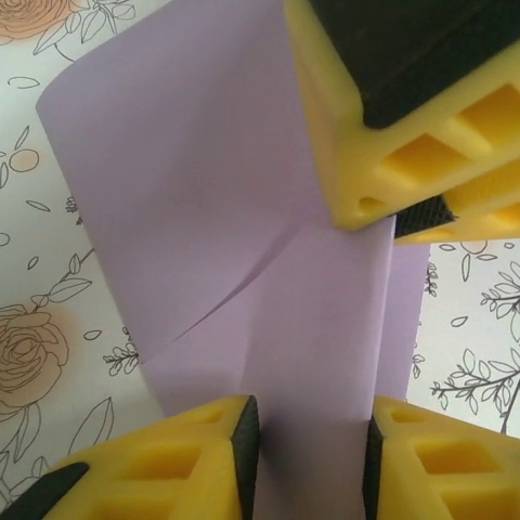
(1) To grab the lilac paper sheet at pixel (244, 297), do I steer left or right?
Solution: left
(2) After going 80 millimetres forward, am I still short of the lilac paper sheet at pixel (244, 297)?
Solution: No.
